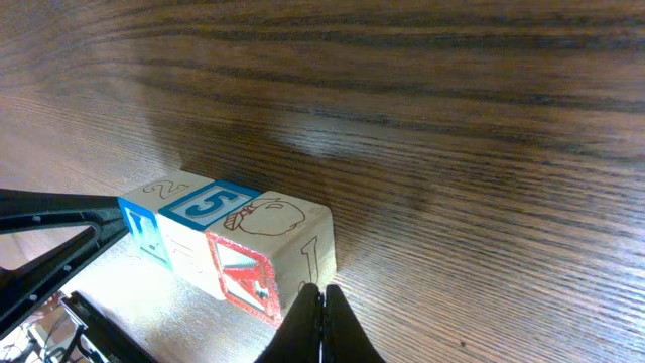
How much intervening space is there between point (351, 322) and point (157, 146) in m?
0.14

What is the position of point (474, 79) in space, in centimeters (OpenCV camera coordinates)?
(3.4, -2.2, 7.1)

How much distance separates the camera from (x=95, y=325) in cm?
43.1

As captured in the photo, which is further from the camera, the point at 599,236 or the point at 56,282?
the point at 56,282

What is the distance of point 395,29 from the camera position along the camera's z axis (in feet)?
0.25

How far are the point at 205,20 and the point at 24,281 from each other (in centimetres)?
12.9

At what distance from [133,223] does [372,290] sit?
10.1 centimetres

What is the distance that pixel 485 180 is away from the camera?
0.256 feet

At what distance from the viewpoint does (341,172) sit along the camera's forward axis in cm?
10.3

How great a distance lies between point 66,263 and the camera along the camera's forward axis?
0.459 feet

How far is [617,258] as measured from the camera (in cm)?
6.8

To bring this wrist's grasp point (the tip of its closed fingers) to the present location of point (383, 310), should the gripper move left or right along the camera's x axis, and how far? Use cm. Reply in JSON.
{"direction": "right", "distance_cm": 2.3}

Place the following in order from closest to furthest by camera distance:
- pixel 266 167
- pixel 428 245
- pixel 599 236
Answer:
1. pixel 599 236
2. pixel 428 245
3. pixel 266 167

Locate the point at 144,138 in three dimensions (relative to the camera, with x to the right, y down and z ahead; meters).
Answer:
(-0.092, -0.022, 0.172)

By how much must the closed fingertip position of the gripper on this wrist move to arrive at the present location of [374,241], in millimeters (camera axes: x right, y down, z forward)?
(18, -15, 11)

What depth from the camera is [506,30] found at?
64mm

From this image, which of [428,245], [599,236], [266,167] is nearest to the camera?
[599,236]

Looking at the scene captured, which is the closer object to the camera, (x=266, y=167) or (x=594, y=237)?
(x=594, y=237)

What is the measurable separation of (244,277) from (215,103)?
6.7 cm

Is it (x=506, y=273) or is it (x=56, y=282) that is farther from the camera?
(x=56, y=282)

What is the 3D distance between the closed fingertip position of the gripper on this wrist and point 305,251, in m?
0.01

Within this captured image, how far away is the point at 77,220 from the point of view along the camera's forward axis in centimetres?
13.9

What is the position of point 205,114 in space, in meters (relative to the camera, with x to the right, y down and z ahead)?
(-0.047, -0.027, 0.133)

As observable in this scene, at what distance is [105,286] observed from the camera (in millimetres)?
362

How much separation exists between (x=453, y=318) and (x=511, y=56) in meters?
0.07

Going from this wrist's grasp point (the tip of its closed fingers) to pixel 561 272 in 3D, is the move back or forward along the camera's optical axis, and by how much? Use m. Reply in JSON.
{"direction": "back", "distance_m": 0.019}
